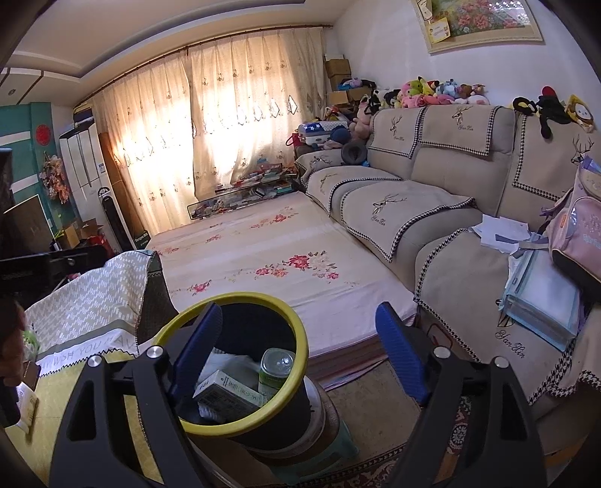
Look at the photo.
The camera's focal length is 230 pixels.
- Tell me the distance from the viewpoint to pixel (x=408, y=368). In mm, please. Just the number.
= 69
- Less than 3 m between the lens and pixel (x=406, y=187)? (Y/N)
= Y
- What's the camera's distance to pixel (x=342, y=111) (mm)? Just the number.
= 2240
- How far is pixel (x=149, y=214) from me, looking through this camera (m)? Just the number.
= 2.462
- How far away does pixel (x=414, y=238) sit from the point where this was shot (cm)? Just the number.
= 80.1
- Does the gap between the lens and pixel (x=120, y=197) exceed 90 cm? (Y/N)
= Y
